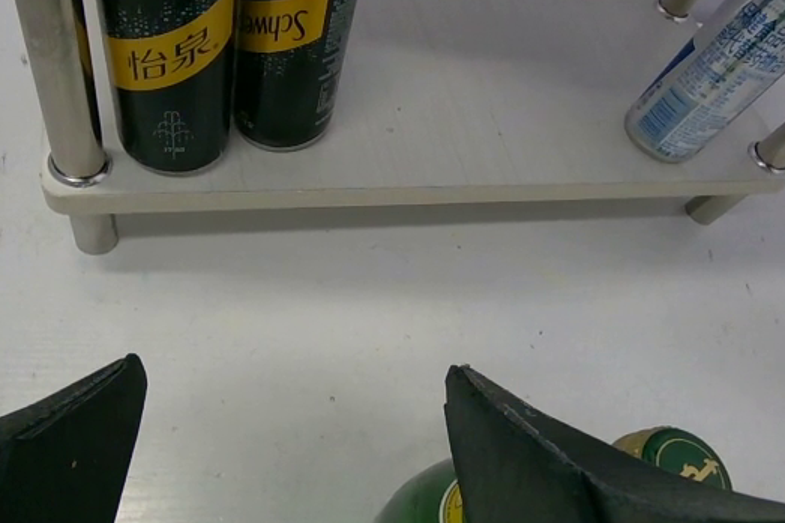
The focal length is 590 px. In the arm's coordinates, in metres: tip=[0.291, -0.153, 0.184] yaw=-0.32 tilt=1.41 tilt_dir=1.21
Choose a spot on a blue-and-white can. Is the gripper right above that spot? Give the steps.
Blue-and-white can: at (722, 68)
Where the gripper would land: (225, 508)
Offset right in the image ≈ 0.243 m
Offset up in the image ≈ 0.223 m
Image right, in the arm's axes = (cos(yaw), sin(yaw)) = (cos(-0.32), sin(-0.32)) = (0.949, -0.315)
Image up, in the arm's axes = (-sin(yaw), cos(yaw)) = (0.315, 0.949)
Move = offset right × image right + offset up × image up = 0.243 × (0.949, -0.315) + 0.223 × (0.315, 0.949) = (0.301, 0.135) m
Target = tip + move = (0.291, -0.153) + (0.301, 0.135) = (0.592, -0.018) m
Length of the move = √(0.301² + 0.135²) = 0.330 m
Lined up (within 0.02 m)? 0.330 ≥ 0.02, so no
